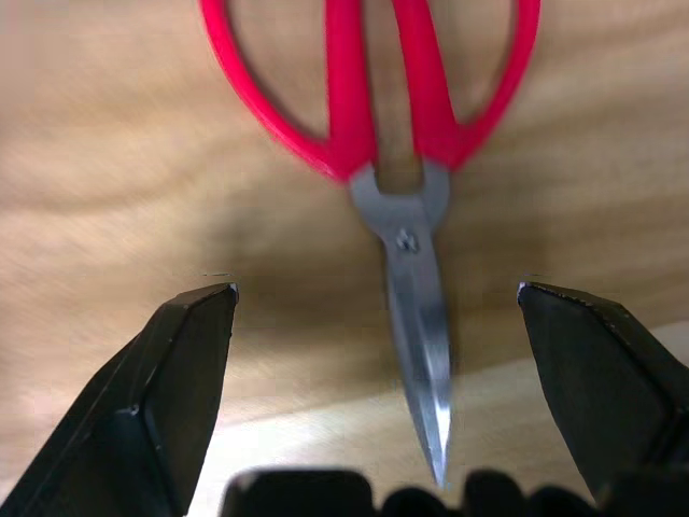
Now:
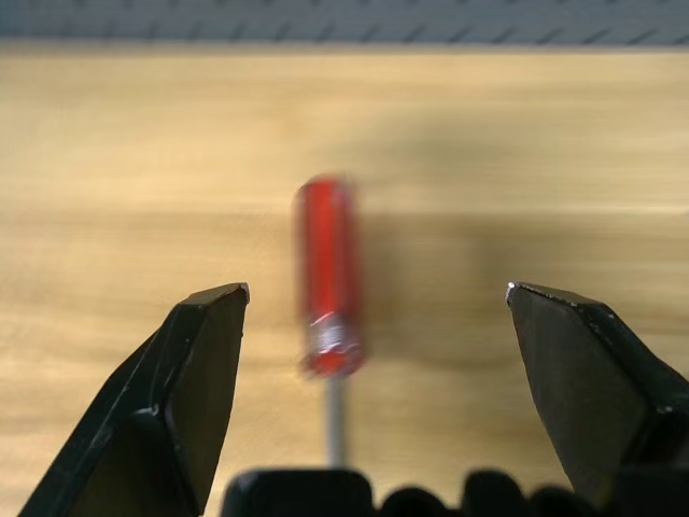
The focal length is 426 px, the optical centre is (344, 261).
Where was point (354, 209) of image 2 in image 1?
out of view
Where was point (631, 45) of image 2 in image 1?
out of view
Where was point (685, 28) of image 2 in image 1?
out of view
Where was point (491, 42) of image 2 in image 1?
out of view
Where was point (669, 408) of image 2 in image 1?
on the gripper
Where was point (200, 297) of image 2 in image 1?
on the gripper
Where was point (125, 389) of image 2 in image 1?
on the gripper
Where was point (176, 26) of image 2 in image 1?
out of view
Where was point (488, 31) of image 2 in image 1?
out of view
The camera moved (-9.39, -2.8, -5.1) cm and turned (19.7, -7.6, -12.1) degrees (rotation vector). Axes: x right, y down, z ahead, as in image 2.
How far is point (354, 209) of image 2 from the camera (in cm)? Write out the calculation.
Match in image 1: out of view, so can't triangulate
Depth ≈ 19.9 cm
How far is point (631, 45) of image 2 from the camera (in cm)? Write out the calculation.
Match in image 1: out of view, so can't triangulate
Depth ≈ 22.9 cm
